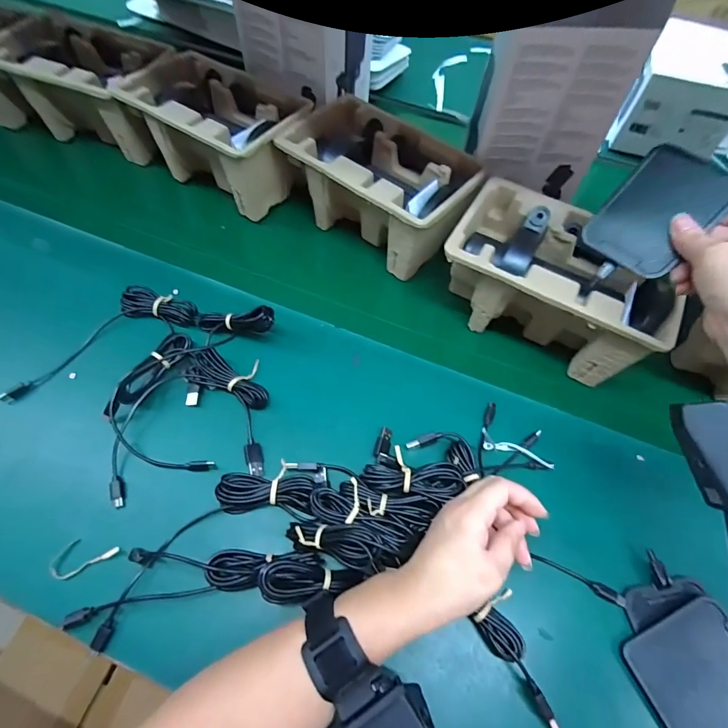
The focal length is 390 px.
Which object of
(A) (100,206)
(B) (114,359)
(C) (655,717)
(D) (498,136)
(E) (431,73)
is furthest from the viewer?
(E) (431,73)

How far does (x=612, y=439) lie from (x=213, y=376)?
42.4 cm

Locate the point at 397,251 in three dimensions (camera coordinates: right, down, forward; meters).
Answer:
(0.041, -0.136, 0.474)

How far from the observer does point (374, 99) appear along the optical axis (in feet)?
2.28

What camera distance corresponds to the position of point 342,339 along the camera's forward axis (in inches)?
17.81

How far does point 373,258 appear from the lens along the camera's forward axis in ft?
1.81

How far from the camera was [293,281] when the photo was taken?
0.56 meters

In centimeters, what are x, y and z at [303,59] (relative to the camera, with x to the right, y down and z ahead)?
(-8.3, -41.8, 53.5)

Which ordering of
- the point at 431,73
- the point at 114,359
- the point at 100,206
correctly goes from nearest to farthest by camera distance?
1. the point at 114,359
2. the point at 100,206
3. the point at 431,73

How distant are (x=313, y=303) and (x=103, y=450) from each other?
316 millimetres

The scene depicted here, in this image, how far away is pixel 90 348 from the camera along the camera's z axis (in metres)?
0.42

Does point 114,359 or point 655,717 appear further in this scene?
point 114,359

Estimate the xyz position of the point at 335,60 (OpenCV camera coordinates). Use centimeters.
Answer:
(-3.9, -41.8, 53.7)

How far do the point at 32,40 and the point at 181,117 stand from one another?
32.1cm

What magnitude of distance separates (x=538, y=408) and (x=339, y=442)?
0.23m

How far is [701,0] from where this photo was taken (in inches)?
52.09

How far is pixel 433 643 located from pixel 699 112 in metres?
0.82

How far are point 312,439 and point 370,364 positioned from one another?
0.11 metres

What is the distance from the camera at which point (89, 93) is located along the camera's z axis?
0.50 meters

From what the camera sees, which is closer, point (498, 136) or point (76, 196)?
point (498, 136)

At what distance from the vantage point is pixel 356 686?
251 mm

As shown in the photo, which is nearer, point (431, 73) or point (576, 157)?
point (576, 157)

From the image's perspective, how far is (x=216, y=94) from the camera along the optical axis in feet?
1.70
